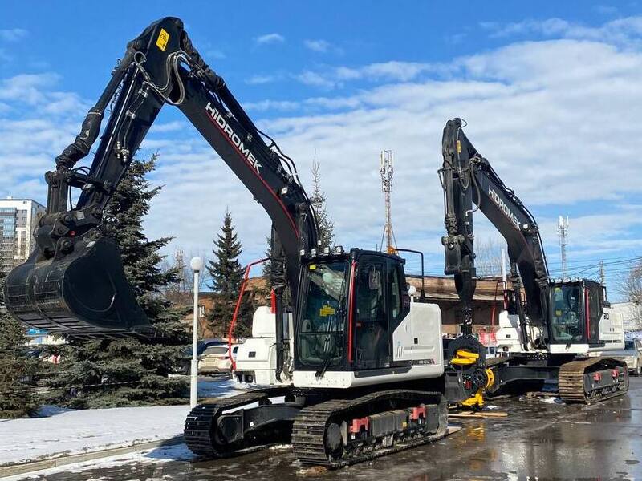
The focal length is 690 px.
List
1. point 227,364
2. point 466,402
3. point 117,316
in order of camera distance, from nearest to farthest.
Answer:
point 117,316 → point 466,402 → point 227,364

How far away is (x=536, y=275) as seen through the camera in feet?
59.1

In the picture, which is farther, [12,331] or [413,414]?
[12,331]

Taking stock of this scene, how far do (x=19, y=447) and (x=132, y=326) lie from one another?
16.3ft

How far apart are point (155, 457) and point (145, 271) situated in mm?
7941

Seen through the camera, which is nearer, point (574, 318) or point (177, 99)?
point (177, 99)

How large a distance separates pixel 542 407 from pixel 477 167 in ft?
19.4

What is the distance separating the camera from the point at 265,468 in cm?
974

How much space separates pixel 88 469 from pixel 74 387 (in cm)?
748

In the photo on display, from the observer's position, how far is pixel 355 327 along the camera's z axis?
984cm

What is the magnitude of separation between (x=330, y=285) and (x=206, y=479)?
3185mm

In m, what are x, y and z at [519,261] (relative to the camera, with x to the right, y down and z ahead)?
(5.17, 0.55, 18.05)

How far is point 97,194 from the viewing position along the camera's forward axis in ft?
26.6

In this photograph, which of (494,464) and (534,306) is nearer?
(494,464)

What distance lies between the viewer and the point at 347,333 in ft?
31.9

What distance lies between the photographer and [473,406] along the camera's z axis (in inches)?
606

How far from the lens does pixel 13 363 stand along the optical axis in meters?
15.0

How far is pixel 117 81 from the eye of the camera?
870 cm

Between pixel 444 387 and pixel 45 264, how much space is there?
772cm

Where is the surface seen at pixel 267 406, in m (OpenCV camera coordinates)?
(-0.82, 2.57, 10.70)

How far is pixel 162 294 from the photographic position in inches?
764

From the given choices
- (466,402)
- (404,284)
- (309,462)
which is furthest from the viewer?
(466,402)

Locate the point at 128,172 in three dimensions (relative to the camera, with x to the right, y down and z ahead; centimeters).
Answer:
(-502, -177, 1812)
